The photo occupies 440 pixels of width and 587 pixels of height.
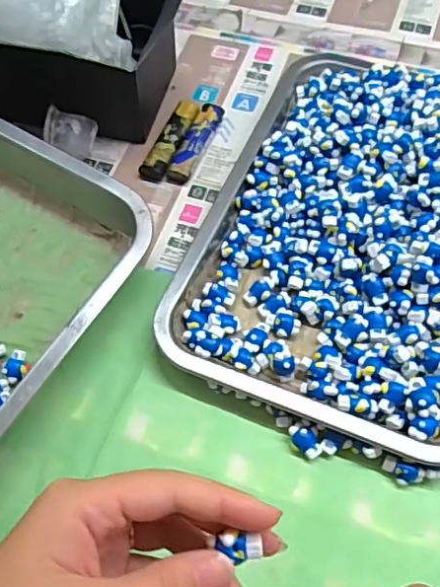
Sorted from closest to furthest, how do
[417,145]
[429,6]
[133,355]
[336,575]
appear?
[336,575], [133,355], [417,145], [429,6]

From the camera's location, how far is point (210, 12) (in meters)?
0.552

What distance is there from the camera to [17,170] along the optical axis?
1.384 feet

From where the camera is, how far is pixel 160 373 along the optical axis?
0.354 m

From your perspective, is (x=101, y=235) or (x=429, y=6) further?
(x=429, y=6)

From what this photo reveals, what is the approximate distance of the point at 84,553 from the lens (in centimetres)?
18.8

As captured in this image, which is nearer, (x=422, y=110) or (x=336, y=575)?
(x=336, y=575)

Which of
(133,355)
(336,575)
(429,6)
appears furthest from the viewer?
(429,6)

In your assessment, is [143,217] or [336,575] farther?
[143,217]

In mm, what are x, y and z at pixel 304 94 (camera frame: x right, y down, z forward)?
(67, -160, 468)

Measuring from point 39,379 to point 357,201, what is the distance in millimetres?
243

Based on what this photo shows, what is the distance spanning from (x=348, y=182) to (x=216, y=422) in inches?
7.61

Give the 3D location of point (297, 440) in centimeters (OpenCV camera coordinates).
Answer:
(4.6, 8.8, 32.5)

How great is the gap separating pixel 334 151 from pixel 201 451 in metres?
0.233

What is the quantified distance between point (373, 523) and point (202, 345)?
142 millimetres

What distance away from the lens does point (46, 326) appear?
37.4 cm

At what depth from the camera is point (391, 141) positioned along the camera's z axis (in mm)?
405

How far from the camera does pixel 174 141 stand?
1.484 ft

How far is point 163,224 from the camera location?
1.398 ft

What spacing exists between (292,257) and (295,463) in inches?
5.47

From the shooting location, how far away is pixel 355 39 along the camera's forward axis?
52.7 cm

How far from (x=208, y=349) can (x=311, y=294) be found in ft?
0.270

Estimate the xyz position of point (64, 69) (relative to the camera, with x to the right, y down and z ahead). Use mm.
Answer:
(-131, -187, 474)
